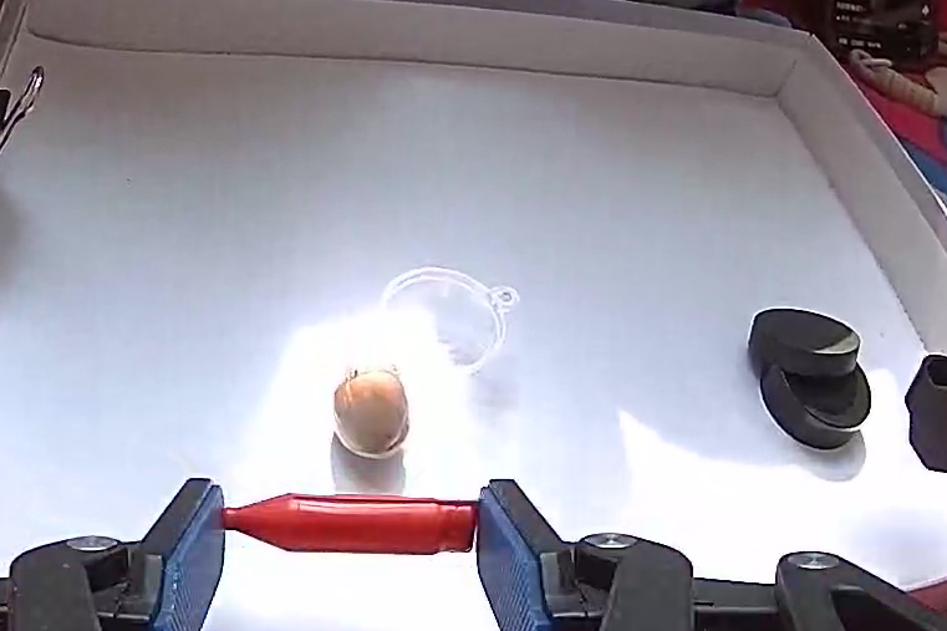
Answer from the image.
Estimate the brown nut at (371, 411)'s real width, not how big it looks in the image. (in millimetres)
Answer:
17
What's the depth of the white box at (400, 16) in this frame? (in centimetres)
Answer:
31.1
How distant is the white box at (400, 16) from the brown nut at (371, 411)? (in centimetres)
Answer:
16.0
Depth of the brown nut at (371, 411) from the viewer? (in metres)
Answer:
0.205
